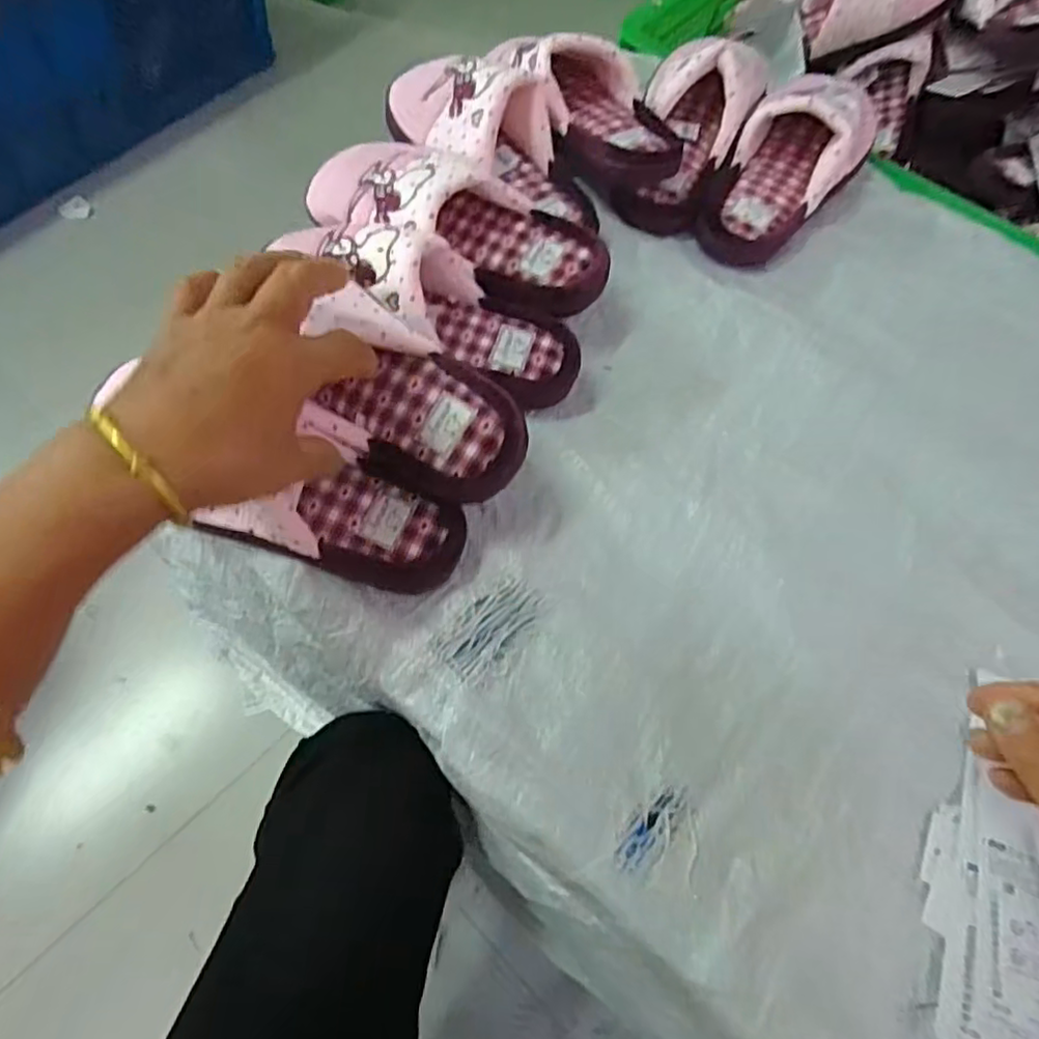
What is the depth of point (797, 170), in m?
0.53
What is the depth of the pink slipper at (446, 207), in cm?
50.0
